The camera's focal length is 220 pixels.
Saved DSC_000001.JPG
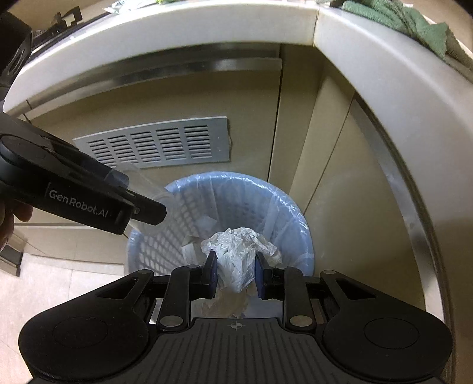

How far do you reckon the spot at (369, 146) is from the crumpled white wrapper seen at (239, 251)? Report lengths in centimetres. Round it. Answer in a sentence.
The Euclidean distance from the spot at (369, 146) to the crumpled white wrapper seen at (239, 251) measures 12 cm.
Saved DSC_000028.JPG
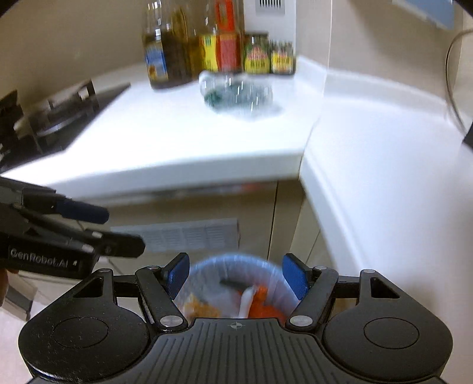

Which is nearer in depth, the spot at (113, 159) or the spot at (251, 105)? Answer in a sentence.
Of the spot at (251, 105) and the spot at (113, 159), the one nearer the lens is the spot at (113, 159).
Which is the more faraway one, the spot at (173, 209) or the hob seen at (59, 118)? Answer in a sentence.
In terms of distance to the camera, between the spot at (173, 209) and the hob seen at (59, 118) the larger belongs to the hob seen at (59, 118).
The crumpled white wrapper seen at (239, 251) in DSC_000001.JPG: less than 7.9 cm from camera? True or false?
False
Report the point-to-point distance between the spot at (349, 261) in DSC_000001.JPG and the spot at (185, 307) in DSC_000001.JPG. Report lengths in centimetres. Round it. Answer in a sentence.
Measured point to point, the spot at (349, 261) in DSC_000001.JPG and the spot at (185, 307) in DSC_000001.JPG are 16 cm apart.
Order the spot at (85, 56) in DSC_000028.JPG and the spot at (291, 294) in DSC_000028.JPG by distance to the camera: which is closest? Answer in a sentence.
Checking the spot at (85, 56) in DSC_000028.JPG against the spot at (291, 294) in DSC_000028.JPG, the one with less depth is the spot at (291, 294) in DSC_000028.JPG.
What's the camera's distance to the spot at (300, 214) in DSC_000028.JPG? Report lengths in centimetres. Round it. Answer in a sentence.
In camera coordinates, the spot at (300, 214) in DSC_000028.JPG has a depth of 35 cm.
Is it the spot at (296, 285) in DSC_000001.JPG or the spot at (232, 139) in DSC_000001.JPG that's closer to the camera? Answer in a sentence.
In the depth comparison of the spot at (296, 285) in DSC_000001.JPG and the spot at (232, 139) in DSC_000001.JPG, the closer one is the spot at (296, 285) in DSC_000001.JPG.
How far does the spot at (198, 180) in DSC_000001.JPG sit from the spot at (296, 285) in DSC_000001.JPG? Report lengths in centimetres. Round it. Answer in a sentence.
The straight-line distance between the spot at (296, 285) in DSC_000001.JPG and the spot at (198, 180) in DSC_000001.JPG is 27 cm.
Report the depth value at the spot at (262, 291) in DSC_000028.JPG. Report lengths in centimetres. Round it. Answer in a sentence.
In camera coordinates, the spot at (262, 291) in DSC_000028.JPG has a depth of 43 cm.
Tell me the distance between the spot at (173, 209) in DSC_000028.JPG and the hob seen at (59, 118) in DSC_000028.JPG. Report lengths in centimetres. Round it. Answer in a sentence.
Taking depth into account, the spot at (173, 209) in DSC_000028.JPG and the hob seen at (59, 118) in DSC_000028.JPG are 42 cm apart.
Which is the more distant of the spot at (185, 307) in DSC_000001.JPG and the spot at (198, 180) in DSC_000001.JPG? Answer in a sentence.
Of the spot at (185, 307) in DSC_000001.JPG and the spot at (198, 180) in DSC_000001.JPG, the camera is farther from the spot at (198, 180) in DSC_000001.JPG.
